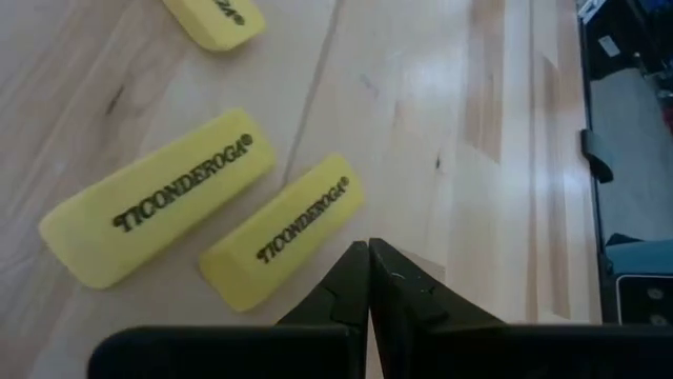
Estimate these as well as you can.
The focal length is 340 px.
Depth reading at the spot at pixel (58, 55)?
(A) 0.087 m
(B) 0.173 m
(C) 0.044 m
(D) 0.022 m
A

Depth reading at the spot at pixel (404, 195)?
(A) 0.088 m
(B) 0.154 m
B

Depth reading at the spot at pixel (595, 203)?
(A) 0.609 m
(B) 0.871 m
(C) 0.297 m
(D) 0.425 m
C

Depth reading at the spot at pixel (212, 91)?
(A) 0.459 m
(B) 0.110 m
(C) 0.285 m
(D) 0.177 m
B

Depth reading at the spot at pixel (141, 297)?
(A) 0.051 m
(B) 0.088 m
B

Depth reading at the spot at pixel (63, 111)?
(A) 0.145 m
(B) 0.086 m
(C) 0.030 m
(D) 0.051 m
B

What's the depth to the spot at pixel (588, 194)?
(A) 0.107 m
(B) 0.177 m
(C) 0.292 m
C

